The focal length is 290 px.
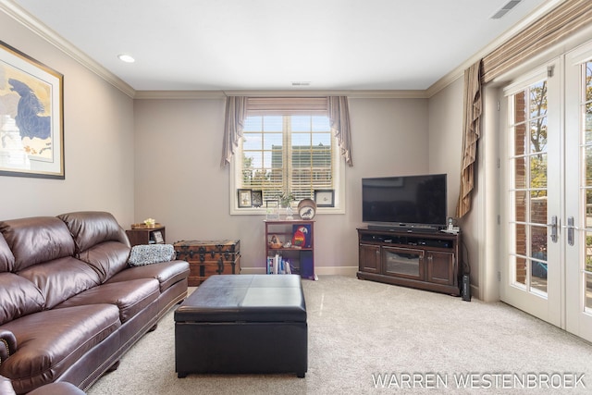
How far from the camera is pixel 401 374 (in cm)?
200

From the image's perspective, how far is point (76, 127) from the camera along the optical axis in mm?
3240

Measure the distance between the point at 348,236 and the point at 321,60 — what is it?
8.34 ft

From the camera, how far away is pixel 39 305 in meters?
2.03

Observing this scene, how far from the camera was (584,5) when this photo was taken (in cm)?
217

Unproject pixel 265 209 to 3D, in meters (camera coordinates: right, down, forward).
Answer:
(-0.47, 0.19, 4.55)

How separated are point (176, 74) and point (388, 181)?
10.4 feet

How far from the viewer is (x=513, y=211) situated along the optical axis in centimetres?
316

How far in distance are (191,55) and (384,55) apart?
2.18 meters

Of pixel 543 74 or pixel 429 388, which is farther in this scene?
pixel 543 74

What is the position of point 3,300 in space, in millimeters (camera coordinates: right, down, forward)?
(-1805, 633, 1806)

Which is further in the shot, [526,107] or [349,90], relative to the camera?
[349,90]

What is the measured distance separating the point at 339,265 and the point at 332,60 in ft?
9.52

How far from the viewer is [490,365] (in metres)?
2.09

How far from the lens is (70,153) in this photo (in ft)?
10.4

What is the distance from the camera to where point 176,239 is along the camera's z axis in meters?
4.47

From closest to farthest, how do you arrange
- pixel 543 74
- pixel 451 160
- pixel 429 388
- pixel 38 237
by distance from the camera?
pixel 429 388
pixel 38 237
pixel 543 74
pixel 451 160

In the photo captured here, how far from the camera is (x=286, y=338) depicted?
1.95 metres

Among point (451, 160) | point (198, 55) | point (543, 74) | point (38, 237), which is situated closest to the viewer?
point (38, 237)

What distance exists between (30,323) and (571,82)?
434cm

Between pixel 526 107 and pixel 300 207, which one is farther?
pixel 300 207

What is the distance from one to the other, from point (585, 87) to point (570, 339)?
208cm

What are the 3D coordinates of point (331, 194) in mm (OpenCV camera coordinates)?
(563, -44, 4629)
